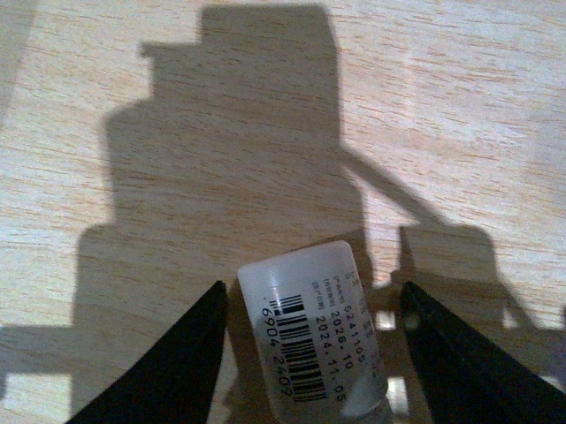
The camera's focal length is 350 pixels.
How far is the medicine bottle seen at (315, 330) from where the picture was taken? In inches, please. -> Maybe 3.1 in.
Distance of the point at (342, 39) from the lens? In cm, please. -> Around 11.4 cm.
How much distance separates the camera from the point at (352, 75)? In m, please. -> That's 0.112 m.
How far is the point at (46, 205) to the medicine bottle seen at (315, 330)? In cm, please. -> It's about 9.3 cm.
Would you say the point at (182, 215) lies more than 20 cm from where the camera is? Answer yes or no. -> no
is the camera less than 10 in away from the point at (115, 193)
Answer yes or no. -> yes
